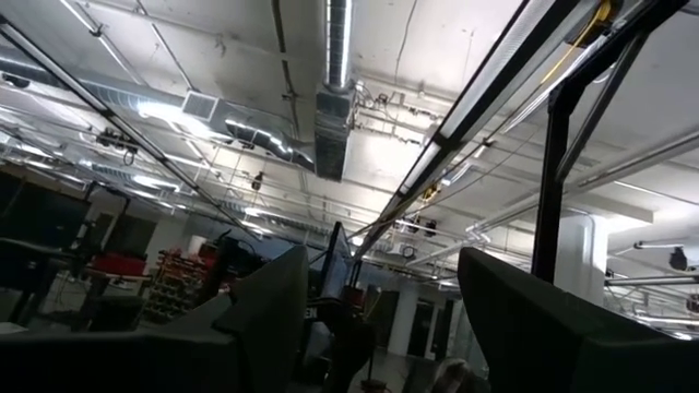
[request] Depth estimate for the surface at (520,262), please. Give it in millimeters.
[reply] about 4769 mm
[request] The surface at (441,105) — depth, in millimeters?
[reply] about 2771 mm
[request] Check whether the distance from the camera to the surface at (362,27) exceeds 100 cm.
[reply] yes
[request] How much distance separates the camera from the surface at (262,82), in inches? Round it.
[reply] about 122 in
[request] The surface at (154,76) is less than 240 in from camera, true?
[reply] yes
